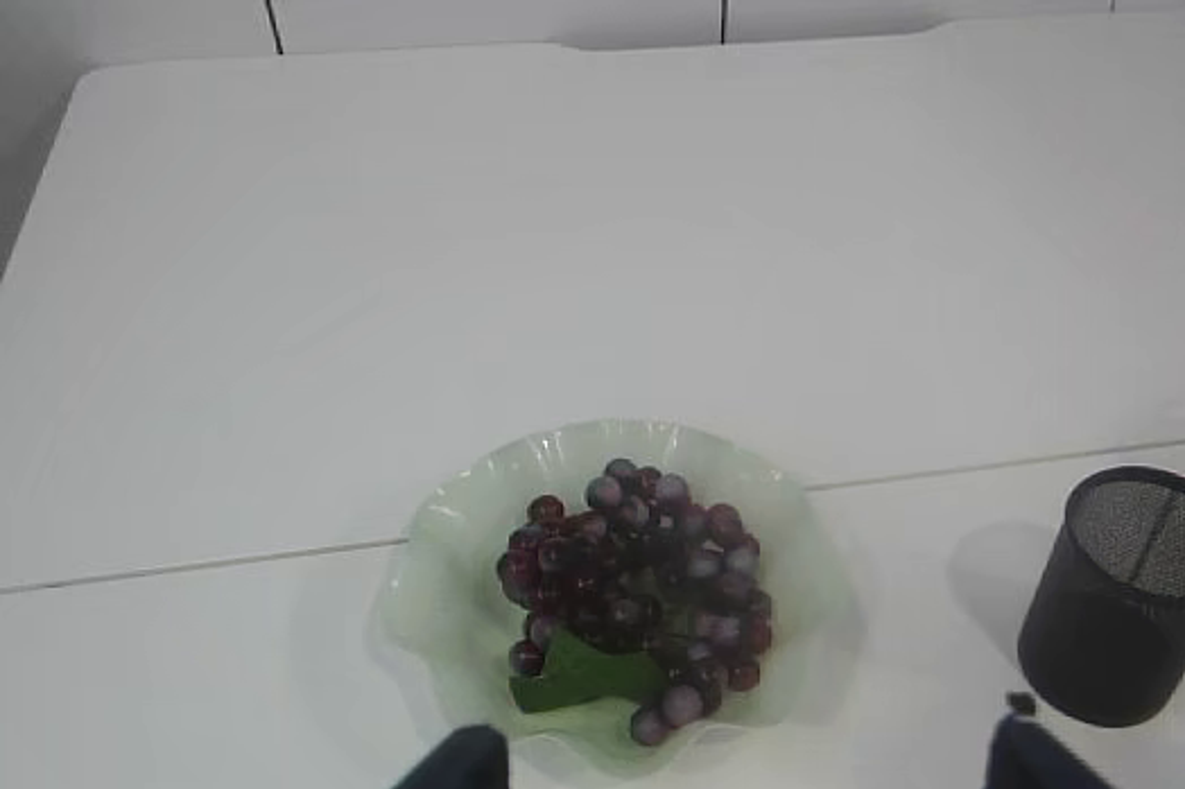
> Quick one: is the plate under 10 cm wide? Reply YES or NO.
NO.
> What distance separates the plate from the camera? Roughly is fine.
From the look of it, the plate is 55 cm from the camera.
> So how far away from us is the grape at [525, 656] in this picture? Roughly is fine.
From where the picture was taken, the grape at [525, 656] is about 53 cm away.
